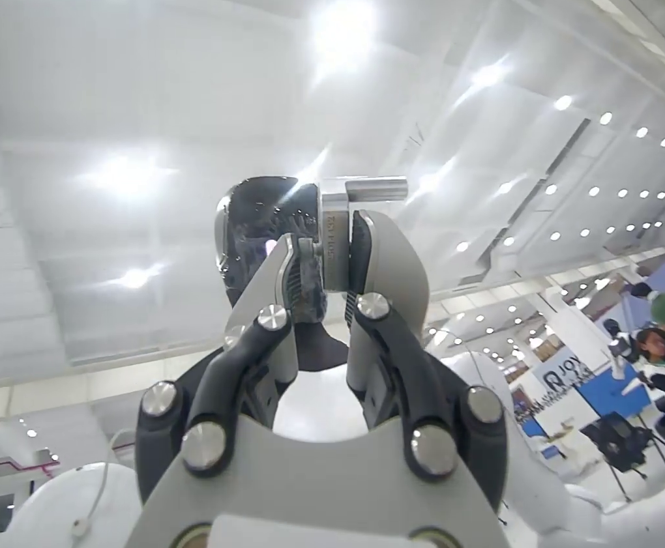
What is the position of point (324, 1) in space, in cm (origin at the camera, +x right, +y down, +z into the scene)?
(-4.8, -267.2, 268.4)

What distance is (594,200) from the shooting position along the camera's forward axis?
5.786 meters

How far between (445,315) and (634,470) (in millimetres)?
3143

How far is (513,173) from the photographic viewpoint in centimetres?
481.6

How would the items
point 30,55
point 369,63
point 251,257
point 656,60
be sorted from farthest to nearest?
point 656,60
point 369,63
point 30,55
point 251,257

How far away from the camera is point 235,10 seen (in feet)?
8.201

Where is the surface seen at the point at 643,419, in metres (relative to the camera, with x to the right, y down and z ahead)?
(3.895, 1.832, 4.044)

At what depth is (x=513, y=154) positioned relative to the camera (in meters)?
4.574

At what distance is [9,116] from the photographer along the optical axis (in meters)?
2.399

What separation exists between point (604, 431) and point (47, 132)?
21.933 feet

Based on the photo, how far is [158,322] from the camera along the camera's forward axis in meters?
4.370

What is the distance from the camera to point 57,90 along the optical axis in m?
2.413

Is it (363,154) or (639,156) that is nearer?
(363,154)

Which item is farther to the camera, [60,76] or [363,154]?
[363,154]

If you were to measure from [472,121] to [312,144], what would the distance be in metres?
2.204

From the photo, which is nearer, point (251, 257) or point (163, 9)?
point (251, 257)

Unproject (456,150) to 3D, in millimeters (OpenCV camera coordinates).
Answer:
(1759, -1723, 4219)

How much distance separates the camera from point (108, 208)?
10.504 feet

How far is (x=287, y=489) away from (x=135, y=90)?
11.987 ft

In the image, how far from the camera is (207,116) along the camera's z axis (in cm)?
298.6

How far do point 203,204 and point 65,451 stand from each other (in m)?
4.194

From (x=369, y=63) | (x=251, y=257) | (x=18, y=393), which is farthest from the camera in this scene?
(x=18, y=393)

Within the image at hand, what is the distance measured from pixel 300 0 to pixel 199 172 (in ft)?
6.618
